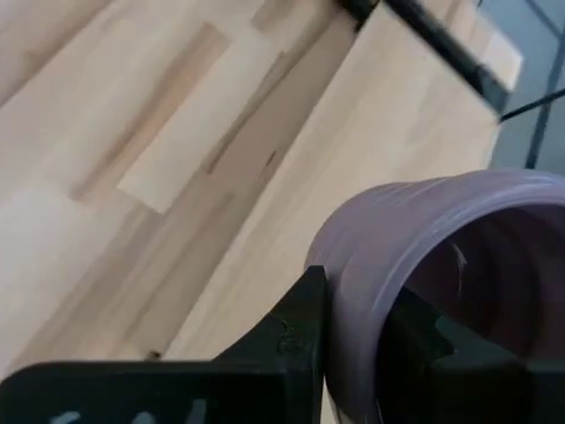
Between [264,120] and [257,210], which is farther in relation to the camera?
[264,120]

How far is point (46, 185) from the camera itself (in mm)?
297

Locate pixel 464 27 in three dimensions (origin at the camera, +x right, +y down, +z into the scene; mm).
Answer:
(264, -267, 530)

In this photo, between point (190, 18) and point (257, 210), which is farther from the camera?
point (190, 18)

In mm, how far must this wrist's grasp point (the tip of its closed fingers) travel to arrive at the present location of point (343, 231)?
16

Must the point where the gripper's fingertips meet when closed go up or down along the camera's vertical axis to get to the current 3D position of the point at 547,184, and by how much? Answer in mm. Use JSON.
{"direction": "up", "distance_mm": 25}

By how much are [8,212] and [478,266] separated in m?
0.308

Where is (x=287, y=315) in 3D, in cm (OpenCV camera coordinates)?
(0.1, 2.0, 7.4)

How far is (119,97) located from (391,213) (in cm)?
30.2

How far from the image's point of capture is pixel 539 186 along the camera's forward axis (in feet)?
0.256

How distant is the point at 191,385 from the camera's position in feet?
0.114

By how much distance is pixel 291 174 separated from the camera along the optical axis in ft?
1.074

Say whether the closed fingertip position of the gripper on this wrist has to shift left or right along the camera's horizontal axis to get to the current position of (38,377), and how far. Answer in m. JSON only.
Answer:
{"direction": "left", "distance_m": 0.041}

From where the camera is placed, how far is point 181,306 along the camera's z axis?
1.038ft

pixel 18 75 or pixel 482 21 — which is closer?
pixel 18 75

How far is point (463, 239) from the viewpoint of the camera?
0.471 ft

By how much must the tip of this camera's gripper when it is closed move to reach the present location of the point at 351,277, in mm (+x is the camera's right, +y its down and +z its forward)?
(-2, -4, -19)

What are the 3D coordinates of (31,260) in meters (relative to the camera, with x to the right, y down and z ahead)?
(-0.180, 0.035, 0.285)

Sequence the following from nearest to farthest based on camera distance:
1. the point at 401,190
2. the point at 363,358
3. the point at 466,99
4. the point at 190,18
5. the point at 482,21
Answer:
the point at 363,358 < the point at 401,190 < the point at 190,18 < the point at 466,99 < the point at 482,21

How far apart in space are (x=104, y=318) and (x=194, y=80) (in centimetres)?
21.8

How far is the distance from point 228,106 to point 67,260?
189mm

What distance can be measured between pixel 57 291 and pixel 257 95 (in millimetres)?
240

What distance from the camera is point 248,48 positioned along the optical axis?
0.387 meters

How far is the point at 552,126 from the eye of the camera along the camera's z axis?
1.988 meters

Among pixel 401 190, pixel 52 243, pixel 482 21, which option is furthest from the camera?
pixel 482 21

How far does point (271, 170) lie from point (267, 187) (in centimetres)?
5.6

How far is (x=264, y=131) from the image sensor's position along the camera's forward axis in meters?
0.375
